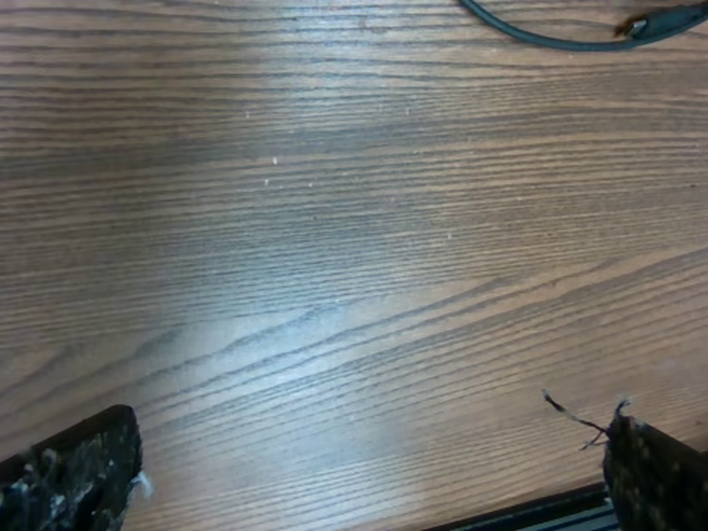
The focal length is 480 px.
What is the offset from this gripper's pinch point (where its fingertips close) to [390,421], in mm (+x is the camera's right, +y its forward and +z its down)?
(19, 205, 64)

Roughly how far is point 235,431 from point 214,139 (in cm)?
16.5

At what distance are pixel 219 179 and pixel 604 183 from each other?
20.3 cm

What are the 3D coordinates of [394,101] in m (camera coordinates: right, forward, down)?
(0.019, 0.217, -0.075)

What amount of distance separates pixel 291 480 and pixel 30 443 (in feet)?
0.473

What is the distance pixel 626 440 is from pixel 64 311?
0.772 ft

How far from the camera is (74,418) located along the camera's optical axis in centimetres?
25.5

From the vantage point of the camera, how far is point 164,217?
0.220 m

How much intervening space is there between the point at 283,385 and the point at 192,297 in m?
0.073

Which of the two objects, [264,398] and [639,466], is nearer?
[639,466]

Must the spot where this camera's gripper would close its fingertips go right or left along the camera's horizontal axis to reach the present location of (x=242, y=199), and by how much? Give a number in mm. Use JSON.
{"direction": "left", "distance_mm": 55}

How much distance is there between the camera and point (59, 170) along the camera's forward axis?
204 mm

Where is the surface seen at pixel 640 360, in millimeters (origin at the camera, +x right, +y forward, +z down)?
(202, 324, 67)

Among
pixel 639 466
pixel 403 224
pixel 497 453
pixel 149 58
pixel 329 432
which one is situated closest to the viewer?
pixel 639 466

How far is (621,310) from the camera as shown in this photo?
0.301 m

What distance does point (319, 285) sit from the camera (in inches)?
9.84

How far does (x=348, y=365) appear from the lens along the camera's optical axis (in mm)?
275

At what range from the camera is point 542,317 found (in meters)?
0.290

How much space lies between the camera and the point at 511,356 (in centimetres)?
29.8

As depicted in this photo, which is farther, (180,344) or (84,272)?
(180,344)

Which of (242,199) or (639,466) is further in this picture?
(242,199)

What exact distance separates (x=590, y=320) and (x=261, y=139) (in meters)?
0.229

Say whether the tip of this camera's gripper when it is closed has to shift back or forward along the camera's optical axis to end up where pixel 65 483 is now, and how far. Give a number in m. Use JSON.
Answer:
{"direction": "back", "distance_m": 0.020}

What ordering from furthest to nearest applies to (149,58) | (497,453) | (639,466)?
1. (497,453)
2. (149,58)
3. (639,466)

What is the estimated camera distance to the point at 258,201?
225 millimetres

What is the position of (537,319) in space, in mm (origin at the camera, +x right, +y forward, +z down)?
(113, 289, 33)

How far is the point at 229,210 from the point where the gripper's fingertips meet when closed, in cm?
15.5
